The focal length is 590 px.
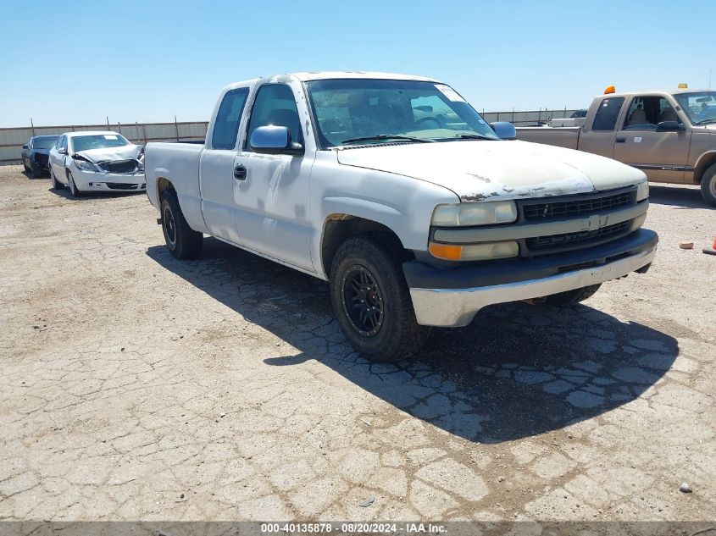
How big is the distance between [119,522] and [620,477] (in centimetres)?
224

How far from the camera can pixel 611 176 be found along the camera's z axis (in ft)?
12.3

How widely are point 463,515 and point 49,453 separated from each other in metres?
2.15

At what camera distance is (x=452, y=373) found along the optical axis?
378 centimetres

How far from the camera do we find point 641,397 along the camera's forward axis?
3.40m

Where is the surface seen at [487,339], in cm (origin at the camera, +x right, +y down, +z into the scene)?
(95, 53, 430)

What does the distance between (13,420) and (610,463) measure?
10.8 ft

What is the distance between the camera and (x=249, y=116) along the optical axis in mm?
5176

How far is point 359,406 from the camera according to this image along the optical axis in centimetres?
344

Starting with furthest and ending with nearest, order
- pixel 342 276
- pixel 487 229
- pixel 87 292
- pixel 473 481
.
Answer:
pixel 87 292 > pixel 342 276 > pixel 487 229 > pixel 473 481

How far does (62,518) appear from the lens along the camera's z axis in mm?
2576

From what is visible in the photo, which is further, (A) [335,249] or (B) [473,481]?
(A) [335,249]

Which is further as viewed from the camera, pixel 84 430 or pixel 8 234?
pixel 8 234

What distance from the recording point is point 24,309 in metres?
5.57

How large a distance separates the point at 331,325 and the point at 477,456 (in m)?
2.08

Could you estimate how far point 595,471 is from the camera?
2.74 metres

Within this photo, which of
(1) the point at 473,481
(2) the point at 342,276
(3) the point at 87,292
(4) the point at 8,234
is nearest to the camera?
(1) the point at 473,481

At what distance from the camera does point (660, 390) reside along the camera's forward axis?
11.4 ft

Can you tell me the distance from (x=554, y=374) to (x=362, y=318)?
1.29 m

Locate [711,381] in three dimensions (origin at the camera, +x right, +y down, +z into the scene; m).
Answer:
(2.14, 0.69, 3.56)

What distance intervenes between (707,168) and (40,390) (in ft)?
32.4

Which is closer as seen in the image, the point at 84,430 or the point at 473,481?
the point at 473,481

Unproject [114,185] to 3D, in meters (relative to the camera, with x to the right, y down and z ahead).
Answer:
(-5.75, -1.94, 13.91)
